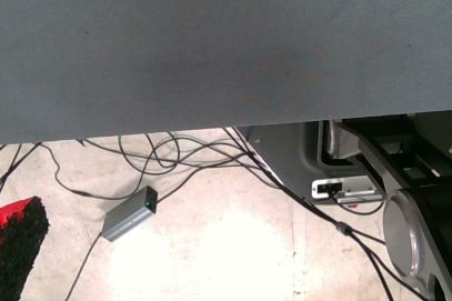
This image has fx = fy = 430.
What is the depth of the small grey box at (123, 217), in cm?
150.2
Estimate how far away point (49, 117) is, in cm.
23.1
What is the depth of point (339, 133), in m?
0.856
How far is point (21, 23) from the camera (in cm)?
20.2
